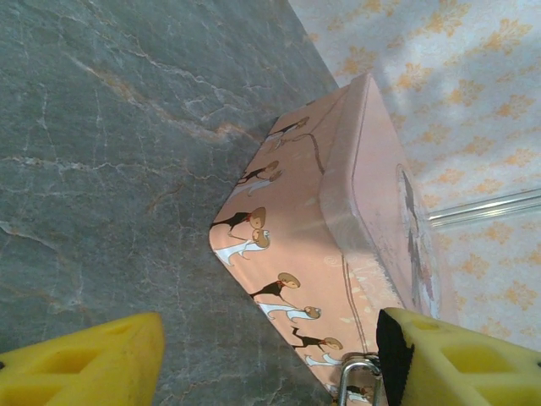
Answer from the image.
How far does the pink tin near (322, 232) sit from the gripper fingertips (m)? -> 0.065 metres
